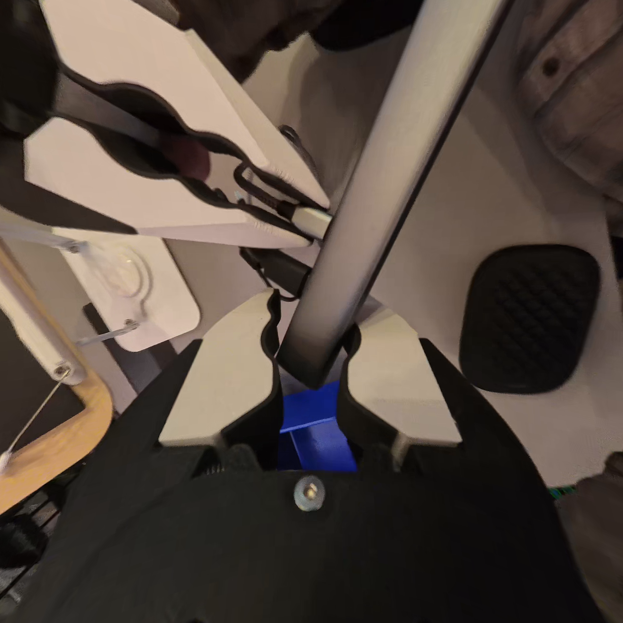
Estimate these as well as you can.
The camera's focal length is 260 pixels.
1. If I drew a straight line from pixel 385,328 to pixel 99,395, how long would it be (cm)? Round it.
approx 29 cm
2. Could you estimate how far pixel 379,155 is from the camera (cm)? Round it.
I'd estimate 7 cm.
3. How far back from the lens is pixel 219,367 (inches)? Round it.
I'd say 3 in.
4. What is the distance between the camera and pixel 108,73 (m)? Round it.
Pixel 108,73 sits about 0.08 m away.
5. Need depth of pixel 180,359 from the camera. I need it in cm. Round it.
It's roughly 8 cm from the lens.
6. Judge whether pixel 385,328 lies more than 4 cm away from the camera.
yes
